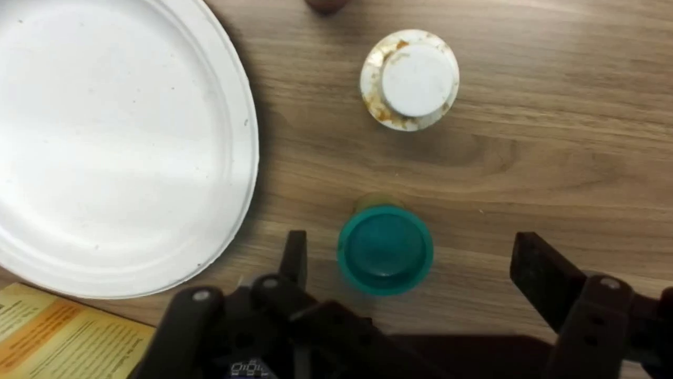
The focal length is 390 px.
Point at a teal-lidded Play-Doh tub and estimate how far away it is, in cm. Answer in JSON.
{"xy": [386, 250], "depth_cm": 20.5}
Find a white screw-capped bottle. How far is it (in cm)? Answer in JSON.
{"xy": [418, 79], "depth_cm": 14.1}
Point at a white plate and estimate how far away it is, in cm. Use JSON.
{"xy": [132, 158], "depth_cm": 25.1}
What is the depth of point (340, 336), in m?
0.085
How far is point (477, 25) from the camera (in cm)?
22.5
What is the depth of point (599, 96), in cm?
23.2
